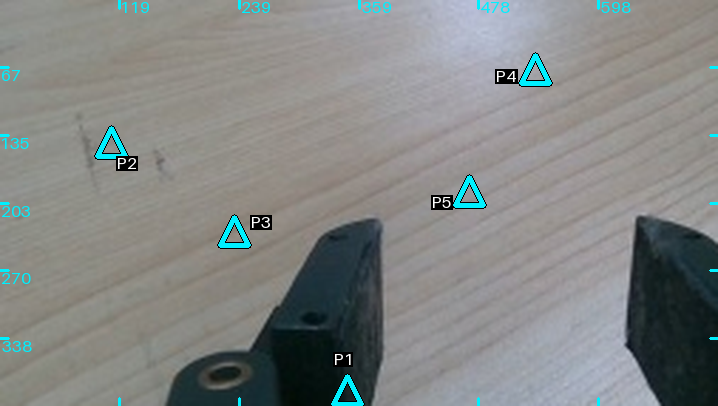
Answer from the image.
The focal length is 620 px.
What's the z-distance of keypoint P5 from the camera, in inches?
7.8 inches
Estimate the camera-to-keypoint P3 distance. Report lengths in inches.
7.8 inches
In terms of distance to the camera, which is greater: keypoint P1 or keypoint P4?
keypoint P4
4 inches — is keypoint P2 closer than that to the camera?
no
